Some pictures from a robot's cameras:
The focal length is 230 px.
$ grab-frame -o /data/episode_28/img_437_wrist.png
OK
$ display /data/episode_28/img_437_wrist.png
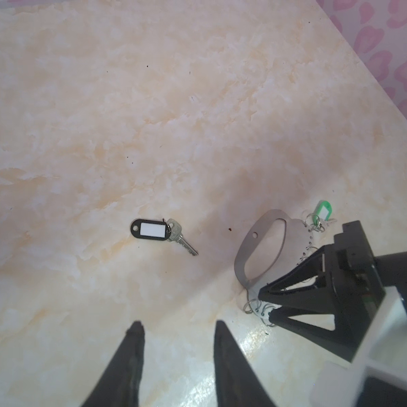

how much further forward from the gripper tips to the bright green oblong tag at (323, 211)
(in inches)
10 inches
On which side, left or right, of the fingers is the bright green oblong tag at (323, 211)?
right
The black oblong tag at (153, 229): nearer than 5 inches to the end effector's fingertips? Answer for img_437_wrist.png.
no
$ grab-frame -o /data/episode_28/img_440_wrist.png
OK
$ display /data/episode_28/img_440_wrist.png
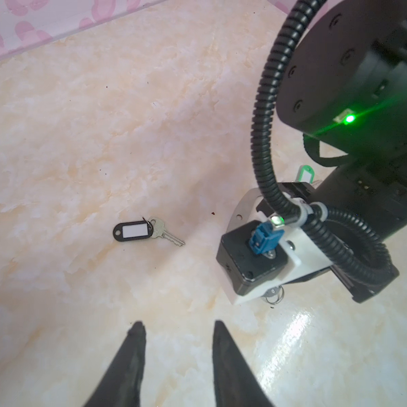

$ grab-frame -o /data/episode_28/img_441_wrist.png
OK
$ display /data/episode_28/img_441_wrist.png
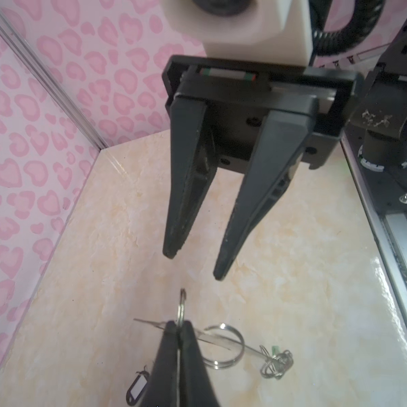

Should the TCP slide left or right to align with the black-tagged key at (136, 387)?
left
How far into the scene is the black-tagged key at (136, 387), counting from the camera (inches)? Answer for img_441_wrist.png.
14 inches
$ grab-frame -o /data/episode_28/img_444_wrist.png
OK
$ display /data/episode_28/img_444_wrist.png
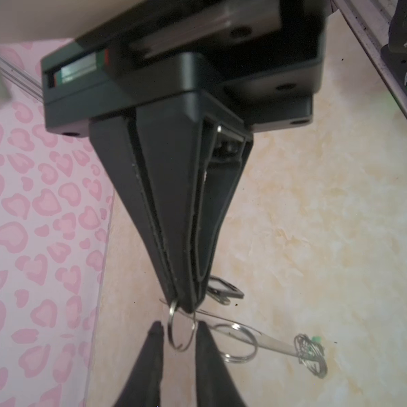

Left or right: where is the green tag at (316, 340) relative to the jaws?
right
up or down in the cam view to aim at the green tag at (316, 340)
down
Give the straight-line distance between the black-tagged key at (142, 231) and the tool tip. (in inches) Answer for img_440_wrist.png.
7 inches
